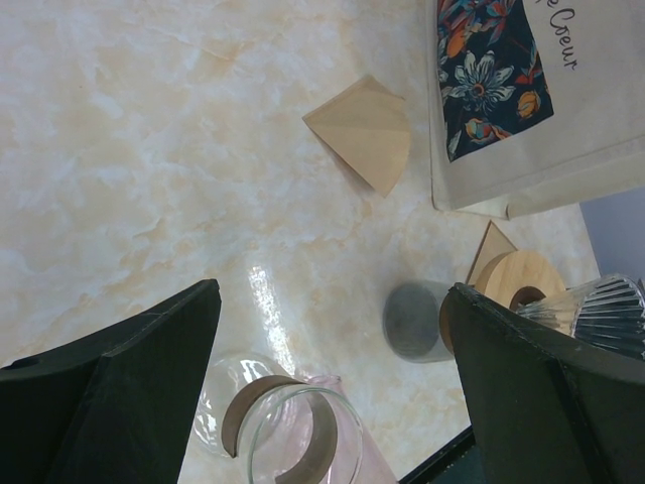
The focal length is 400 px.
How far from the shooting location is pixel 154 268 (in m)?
0.32

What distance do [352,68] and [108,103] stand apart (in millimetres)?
259

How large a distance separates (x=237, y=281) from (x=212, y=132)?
136 mm

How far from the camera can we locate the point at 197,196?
1.115ft

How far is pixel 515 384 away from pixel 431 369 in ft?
1.23

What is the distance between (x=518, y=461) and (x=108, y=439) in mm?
90

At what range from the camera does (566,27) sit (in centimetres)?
33.7

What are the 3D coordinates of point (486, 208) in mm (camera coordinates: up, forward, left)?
(45, 517, -209)

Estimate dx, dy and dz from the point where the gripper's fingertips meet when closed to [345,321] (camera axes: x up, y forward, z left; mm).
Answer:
(-59, 246, -17)

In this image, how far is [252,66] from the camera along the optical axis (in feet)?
1.26

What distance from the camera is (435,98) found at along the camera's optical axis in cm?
49.4

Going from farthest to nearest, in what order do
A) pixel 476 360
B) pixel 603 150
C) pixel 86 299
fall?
pixel 603 150, pixel 86 299, pixel 476 360

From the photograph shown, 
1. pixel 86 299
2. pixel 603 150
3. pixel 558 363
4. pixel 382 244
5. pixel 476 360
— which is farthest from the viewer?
pixel 382 244

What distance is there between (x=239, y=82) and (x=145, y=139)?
0.353 ft

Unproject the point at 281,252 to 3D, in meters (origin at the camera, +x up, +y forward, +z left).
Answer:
(-0.009, 0.372, 0.043)

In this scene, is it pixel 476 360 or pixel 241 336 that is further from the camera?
pixel 241 336

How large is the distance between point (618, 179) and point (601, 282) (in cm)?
19.1

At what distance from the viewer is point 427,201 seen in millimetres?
476

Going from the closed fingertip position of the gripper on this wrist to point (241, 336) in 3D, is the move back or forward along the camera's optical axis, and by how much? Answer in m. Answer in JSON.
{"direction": "forward", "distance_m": 0.192}

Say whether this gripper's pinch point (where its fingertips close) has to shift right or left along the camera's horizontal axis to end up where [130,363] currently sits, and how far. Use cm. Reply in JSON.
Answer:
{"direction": "left", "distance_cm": 4.4}

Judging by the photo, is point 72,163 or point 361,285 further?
point 361,285

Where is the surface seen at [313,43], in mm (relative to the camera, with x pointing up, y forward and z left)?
(216, 425, 15)

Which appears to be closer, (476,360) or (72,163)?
(476,360)

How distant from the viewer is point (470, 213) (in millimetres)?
510

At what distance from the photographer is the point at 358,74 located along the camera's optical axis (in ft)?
1.48

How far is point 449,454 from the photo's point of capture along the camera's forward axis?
0.44 m

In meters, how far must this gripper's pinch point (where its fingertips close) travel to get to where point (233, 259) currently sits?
0.22
